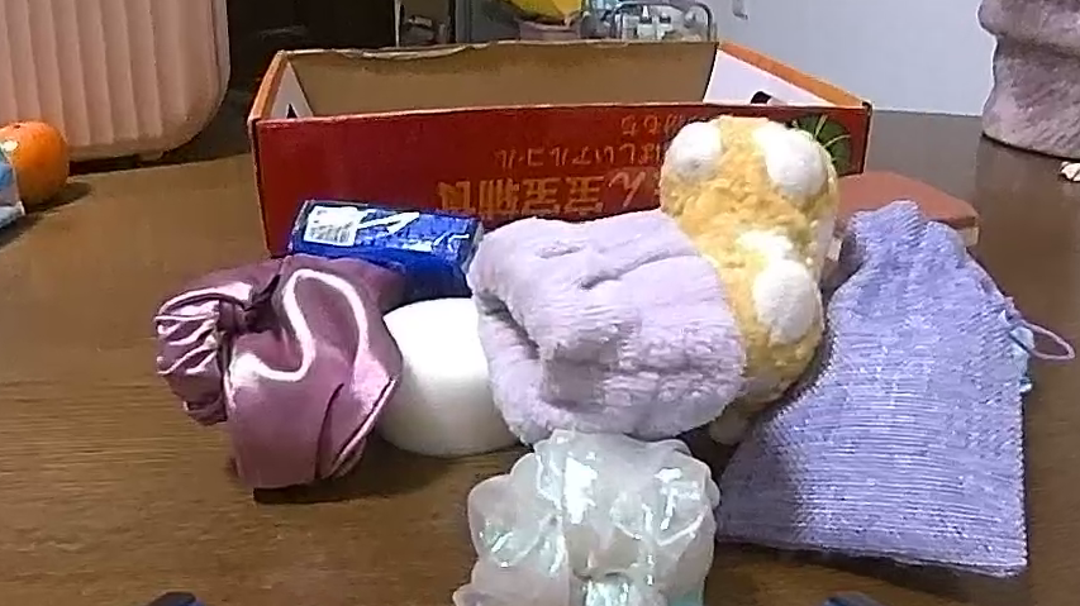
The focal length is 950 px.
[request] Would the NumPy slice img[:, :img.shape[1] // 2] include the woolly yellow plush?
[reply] no
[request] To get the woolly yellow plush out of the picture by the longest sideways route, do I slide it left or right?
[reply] left
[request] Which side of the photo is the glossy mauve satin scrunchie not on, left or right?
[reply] right
